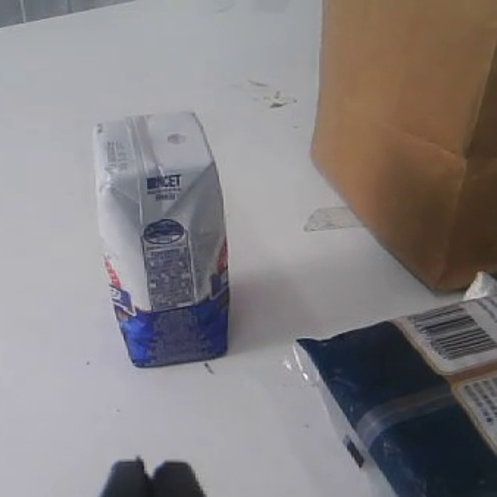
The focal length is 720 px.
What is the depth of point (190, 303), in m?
0.305
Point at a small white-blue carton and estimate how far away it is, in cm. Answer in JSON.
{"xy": [165, 244], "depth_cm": 28.3}
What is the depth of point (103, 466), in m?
0.291
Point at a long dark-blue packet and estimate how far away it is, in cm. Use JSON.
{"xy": [475, 405], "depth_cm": 26.5}
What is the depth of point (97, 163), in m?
0.276
